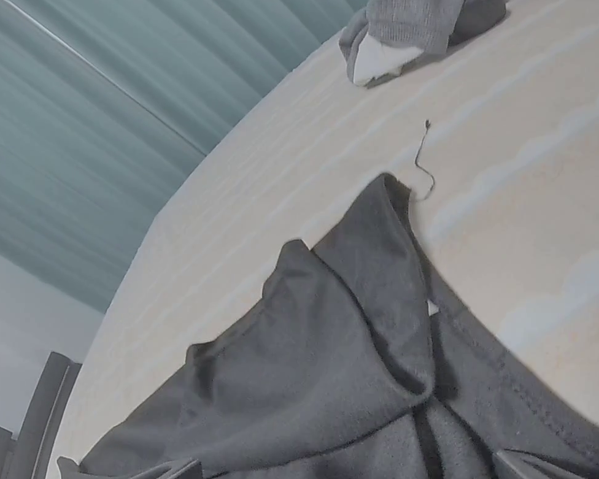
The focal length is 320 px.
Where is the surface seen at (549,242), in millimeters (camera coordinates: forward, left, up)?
(103, -97, 3)

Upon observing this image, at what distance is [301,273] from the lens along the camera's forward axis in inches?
7.36

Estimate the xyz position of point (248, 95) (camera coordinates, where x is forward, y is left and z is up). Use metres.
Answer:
(1.508, 0.248, 0.690)

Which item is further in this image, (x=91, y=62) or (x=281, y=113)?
(x=91, y=62)

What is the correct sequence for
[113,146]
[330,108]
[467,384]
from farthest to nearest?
[113,146], [330,108], [467,384]

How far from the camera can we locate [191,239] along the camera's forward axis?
1.804ft

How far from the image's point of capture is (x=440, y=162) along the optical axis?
0.185 meters

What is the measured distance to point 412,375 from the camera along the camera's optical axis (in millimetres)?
100

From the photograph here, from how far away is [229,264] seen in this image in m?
0.330

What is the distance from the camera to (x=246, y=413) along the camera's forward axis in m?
0.156

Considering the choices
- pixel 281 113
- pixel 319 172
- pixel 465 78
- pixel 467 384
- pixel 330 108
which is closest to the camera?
pixel 467 384

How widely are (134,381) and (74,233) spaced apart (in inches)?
78.53

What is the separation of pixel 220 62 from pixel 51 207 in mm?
1356

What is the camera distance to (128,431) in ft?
0.860

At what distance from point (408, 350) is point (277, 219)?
8.58 inches

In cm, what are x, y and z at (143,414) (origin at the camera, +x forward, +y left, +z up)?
(25.7, 15.2, -15.7)

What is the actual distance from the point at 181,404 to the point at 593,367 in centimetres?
24.4

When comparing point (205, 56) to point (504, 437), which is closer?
point (504, 437)

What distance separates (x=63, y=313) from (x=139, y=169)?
1344 mm

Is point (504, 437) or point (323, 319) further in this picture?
point (323, 319)

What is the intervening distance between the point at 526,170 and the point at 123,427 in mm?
404

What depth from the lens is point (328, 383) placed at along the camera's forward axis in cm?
11.6

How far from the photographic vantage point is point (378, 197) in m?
0.169
